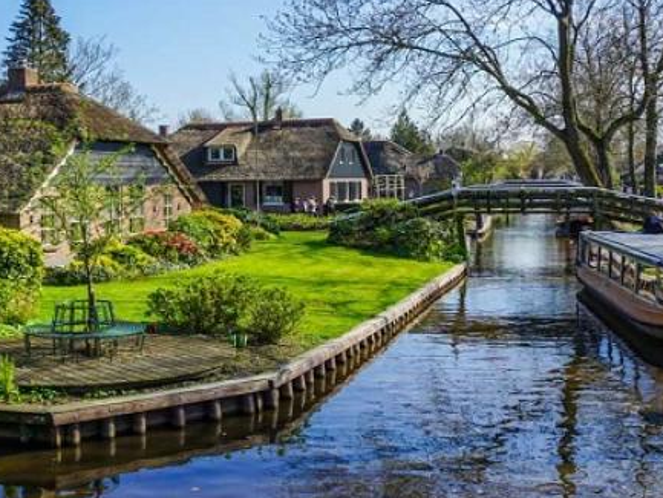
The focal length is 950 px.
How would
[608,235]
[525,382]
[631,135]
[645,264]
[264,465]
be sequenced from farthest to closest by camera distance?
1. [631,135]
2. [608,235]
3. [645,264]
4. [525,382]
5. [264,465]

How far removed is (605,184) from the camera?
4132 cm

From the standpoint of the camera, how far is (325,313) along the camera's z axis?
71.8 feet

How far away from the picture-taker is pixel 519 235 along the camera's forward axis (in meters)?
58.0

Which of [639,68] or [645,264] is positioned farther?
[639,68]

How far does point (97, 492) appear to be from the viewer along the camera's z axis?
11.8 meters

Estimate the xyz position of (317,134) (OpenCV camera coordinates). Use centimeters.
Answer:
(-90, -744, 6112)

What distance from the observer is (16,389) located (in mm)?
13902

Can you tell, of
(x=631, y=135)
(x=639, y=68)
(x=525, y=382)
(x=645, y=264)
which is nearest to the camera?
(x=525, y=382)

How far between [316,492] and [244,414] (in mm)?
3447

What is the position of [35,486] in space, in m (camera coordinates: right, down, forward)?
(-3.69, 2.96, 11.93)

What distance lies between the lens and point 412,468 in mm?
12687

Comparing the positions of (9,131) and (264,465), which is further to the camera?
(9,131)

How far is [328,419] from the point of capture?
50.1 ft

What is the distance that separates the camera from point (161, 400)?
45.7ft

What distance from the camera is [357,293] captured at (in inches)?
1012

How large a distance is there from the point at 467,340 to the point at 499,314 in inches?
163

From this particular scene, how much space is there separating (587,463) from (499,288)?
18.9 meters

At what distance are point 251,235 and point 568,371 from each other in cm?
2160

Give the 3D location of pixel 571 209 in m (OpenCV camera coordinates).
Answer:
(9.64, -1.61, 38.24)

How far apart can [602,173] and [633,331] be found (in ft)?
64.7

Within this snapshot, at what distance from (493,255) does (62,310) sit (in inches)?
1171
